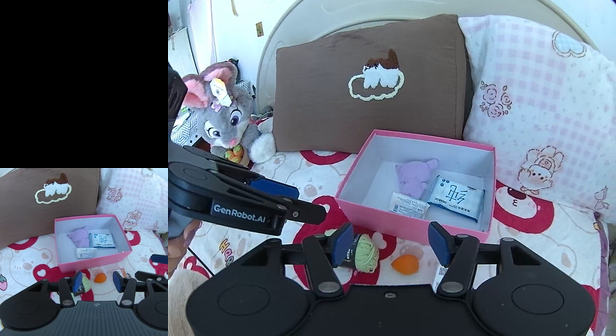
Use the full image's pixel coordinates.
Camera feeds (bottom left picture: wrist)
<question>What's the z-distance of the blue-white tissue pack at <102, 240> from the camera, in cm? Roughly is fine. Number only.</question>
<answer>49</answer>
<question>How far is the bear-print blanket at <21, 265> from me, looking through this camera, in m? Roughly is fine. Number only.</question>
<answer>0.36</answer>
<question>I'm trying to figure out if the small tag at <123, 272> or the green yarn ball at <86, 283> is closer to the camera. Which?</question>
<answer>green yarn ball</answer>
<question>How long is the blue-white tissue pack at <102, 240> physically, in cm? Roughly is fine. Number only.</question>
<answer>12</answer>
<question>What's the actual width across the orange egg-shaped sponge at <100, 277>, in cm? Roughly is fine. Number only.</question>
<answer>5</answer>
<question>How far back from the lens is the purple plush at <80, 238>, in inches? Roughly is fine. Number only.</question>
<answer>18</answer>
